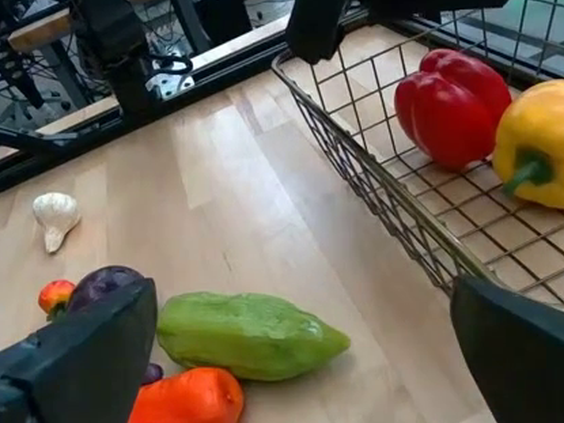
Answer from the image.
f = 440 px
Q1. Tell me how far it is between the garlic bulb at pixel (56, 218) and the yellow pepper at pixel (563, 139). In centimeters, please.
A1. 45.9 cm

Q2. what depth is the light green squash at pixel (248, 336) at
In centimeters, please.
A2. 26.0 cm

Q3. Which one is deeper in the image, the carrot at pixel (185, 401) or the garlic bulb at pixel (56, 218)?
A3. The garlic bulb

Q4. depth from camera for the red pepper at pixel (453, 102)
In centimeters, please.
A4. 34.4 cm

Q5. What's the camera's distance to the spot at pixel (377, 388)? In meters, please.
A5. 0.256 m

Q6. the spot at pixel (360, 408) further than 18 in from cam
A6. No

